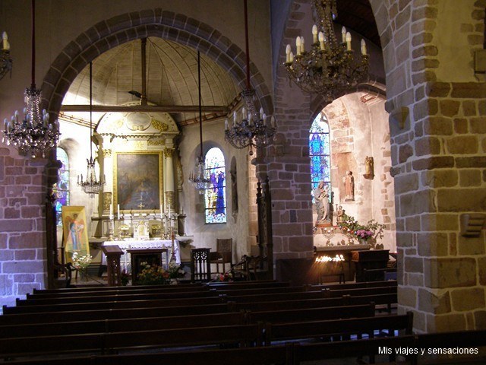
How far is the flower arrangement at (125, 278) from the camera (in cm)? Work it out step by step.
Edge pixels: (124, 269), (125, 285)
True span ≈ 34.1 cm
Span in the image = sqrt((125 - 124)^2 + (285 - 269)^2) = 16 px
Focal length ≈ 550 px
Distance = focal length * true span / span in the image = 550 * 34.1 / 16 = 1172.2 cm
